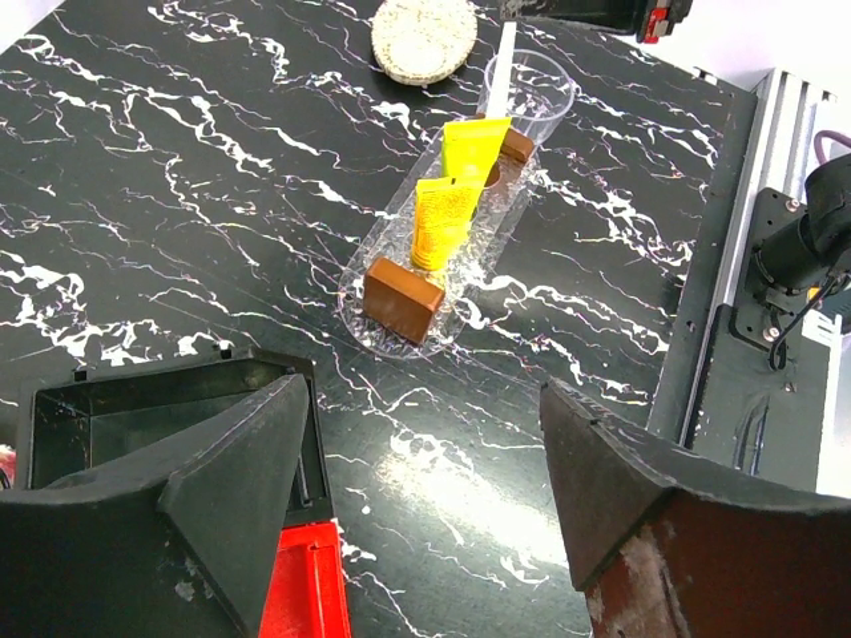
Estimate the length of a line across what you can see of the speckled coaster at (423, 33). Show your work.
True size ~ 11.7 cm
Edges: (371, 43), (474, 43)
Size in pixels = 474 - 371 = 103 px
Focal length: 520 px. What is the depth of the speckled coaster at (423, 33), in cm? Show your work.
Depth = focal length * true size / size in pixels = 520 * 11.7 / 103 = 59.1 cm
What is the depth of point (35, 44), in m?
0.505
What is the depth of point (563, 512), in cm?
12.5
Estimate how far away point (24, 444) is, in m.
0.306
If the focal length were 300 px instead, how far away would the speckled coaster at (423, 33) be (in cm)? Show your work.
Depth = focal length * true size / size in pixels = 300 * 11.7 / 103 = 34.1 cm
